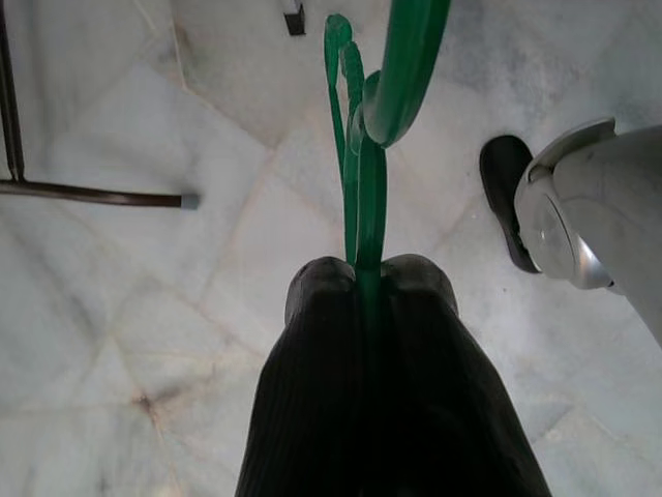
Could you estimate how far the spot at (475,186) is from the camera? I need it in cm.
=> Its depth is about 57.9 cm.
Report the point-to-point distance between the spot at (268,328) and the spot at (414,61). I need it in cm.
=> 65.4 cm
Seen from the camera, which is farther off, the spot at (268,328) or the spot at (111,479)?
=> I'd go with the spot at (111,479).
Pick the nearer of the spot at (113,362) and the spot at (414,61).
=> That would be the spot at (414,61).
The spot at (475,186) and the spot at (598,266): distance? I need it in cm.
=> Just about 33.1 cm.
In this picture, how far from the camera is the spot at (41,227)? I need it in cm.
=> About 73.9 cm.
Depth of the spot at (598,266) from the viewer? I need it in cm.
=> I'd estimate 26.4 cm.
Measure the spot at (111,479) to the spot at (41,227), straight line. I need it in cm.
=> Looks like 51.0 cm.
